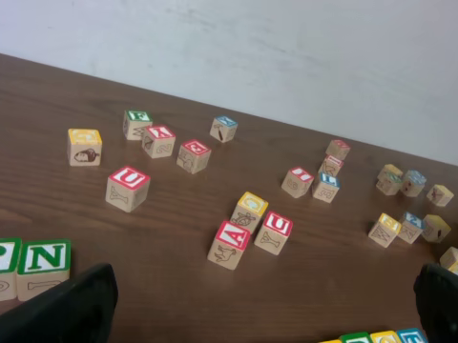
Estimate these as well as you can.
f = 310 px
How far forward, along the gripper's axis, is the drawing-faced cube at pixel (224, 127) from the tips of the jaws?
=> 40.4 cm more.
Lateral offset, tool tip to the pale-topped wooden cube at pixel (44, 266)?
=> It comes to 14.9 cm to the left.
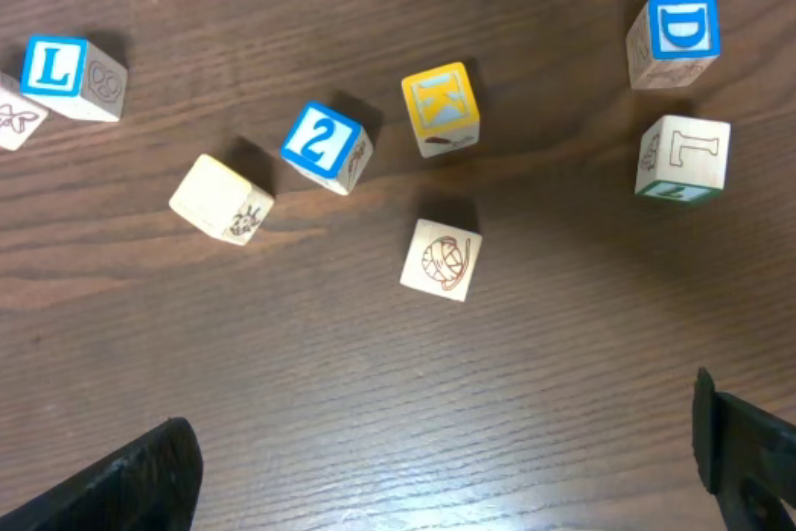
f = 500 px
How far forward, along the gripper's axis, is the pale-topped wooden cube at pixel (224, 206) from the tips of the jaws?
=> 14.6 cm more.
Lateral offset, tool tip to the drawing-faced cube at pixel (681, 169)?
=> It comes to 10.9 cm to the right.
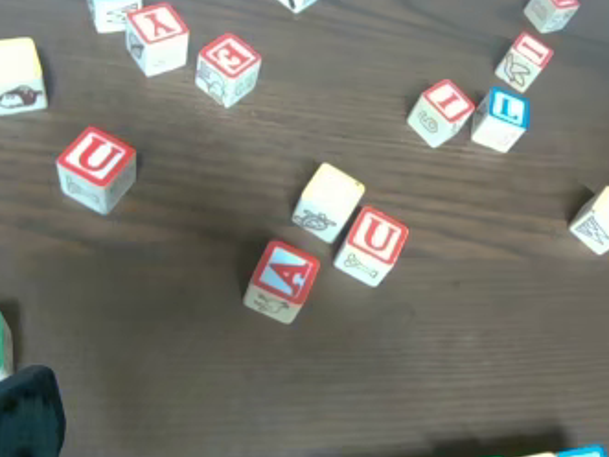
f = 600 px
How far forward, along the gripper's axis, is the pale-topped wooden cube at pixel (332, 196) from the tips of the jaws?
=> 24.3 cm more.
Lateral offset, tool tip to the pale-topped wooden cube at pixel (332, 196)?
=> It comes to 0.8 cm to the left.
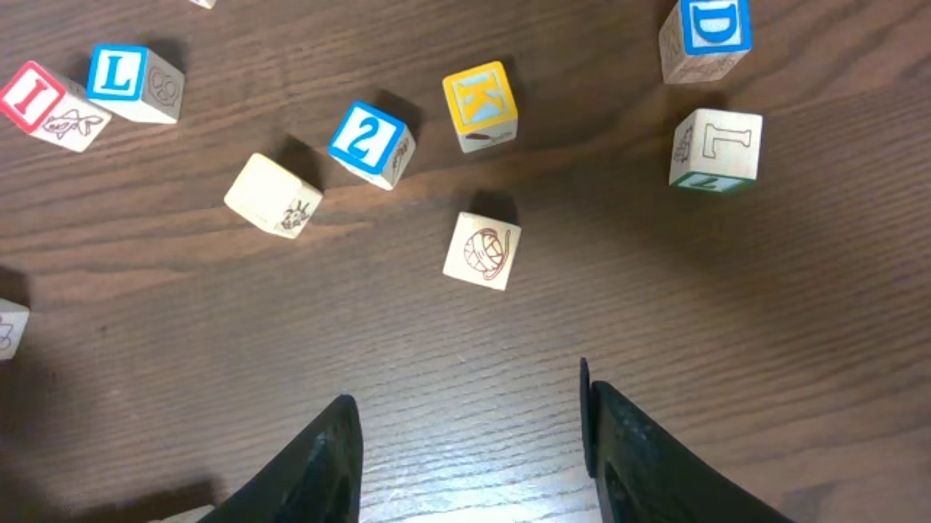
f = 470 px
How far forward, along the gripper's axis, is the pale-topped wooden cube at pixel (269, 196) from the tips of the jaws?
=> 14.8 cm more.
Lateral offset, tool tip to the drawing-faced cube at pixel (134, 82)?
=> It comes to 16.9 cm to the left.
